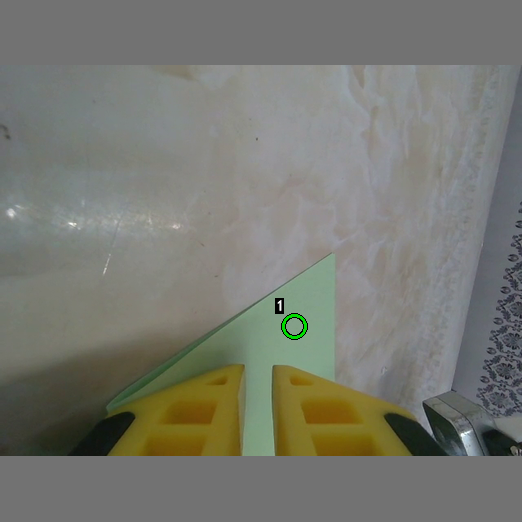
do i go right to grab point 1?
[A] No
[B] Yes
[B]
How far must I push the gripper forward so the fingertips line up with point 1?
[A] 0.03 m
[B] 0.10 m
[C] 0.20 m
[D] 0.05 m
[A]
